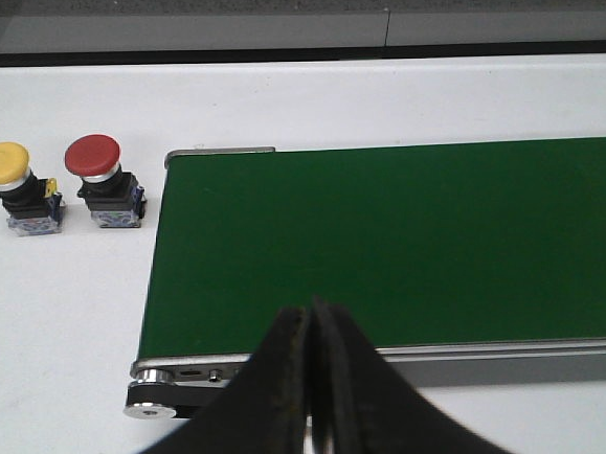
Check whether the round red-capped push button at 93,155 measures more than 0.02 m from side to side.
Answer:
yes
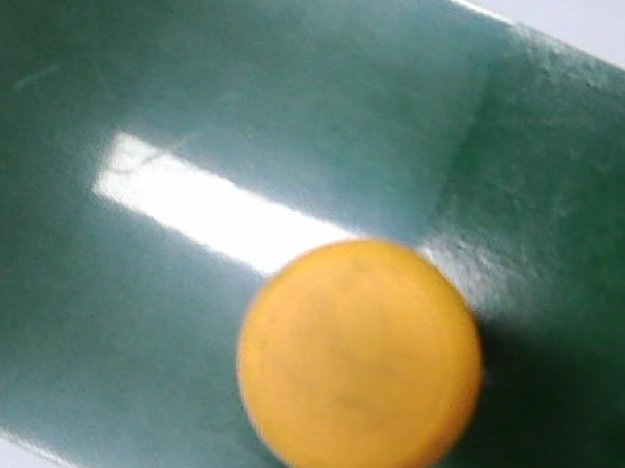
Check whether the yellow button measures more than 0.05 m from side to side.
Answer:
no
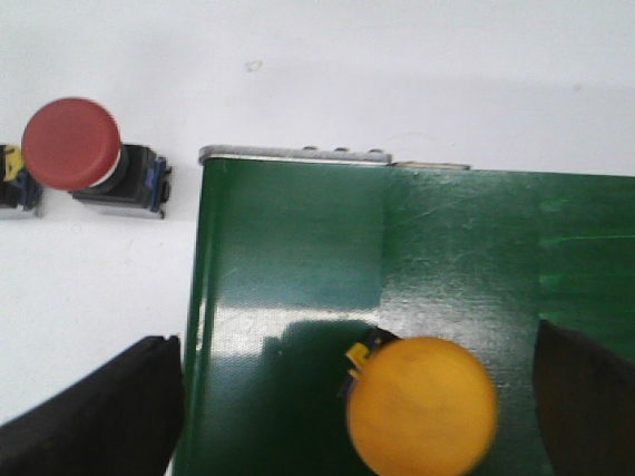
Check whether the red button at 70,139 measures more than 0.07 m from side to side.
Answer:
no
